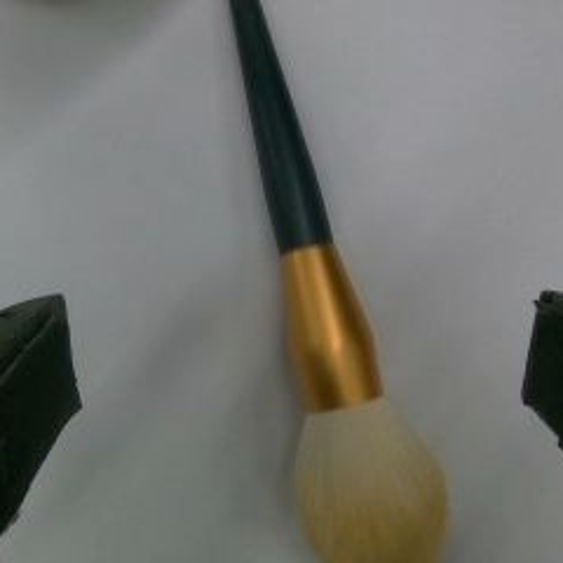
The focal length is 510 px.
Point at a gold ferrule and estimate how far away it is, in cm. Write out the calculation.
Location: (334, 350)
Edges: (312, 248), (344, 406)
Span in the image = √((344 - 312)² + (406 - 248)²) = 161 px
Actual span ≈ 4.5 cm
Distance = focal length · actual span / span in the image = 510 · 4.5 / 161 = 14.3 cm
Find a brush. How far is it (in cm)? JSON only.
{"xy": [367, 475], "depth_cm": 12.6}
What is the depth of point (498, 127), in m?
0.176
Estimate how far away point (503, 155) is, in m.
0.176
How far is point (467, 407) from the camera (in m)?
0.168
